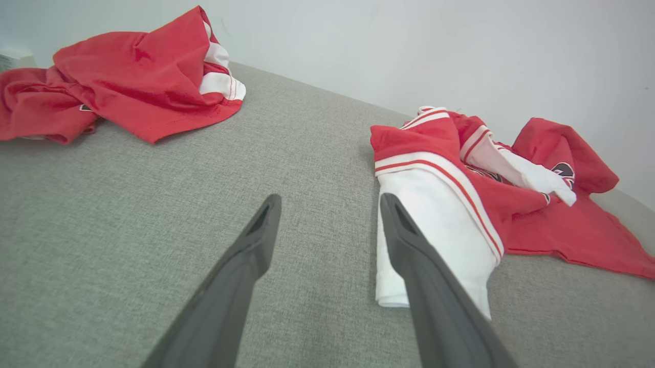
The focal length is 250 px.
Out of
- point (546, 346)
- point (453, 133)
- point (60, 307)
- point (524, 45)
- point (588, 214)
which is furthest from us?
point (524, 45)

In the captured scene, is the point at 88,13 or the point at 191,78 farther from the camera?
the point at 88,13

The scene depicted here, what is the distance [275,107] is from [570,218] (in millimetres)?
360

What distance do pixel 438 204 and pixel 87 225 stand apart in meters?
0.227

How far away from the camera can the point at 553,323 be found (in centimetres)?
17.3

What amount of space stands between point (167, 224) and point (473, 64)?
24.04 inches

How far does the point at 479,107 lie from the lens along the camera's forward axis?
1.863 ft

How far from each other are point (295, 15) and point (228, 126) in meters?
0.388

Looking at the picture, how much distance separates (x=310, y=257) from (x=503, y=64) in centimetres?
59.2

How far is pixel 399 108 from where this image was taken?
23.25 inches

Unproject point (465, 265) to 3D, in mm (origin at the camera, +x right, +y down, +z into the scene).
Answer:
(89, 58, 157)

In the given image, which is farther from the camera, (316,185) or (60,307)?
(316,185)

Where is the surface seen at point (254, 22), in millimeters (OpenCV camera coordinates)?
(-151, -323, 524)

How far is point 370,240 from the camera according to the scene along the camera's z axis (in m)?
0.184

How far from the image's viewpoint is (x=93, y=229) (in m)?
0.147

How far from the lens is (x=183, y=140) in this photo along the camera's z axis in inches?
8.40

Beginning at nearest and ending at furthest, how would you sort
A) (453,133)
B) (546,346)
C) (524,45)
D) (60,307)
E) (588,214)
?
(60,307), (546,346), (453,133), (588,214), (524,45)

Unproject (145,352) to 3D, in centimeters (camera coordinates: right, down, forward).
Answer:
(-8.8, 8.7, 11.7)

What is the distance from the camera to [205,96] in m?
0.251

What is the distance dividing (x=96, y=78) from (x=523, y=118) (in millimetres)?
750

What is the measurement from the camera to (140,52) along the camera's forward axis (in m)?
0.273

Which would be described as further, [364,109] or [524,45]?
[524,45]

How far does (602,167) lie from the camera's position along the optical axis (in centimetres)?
31.5
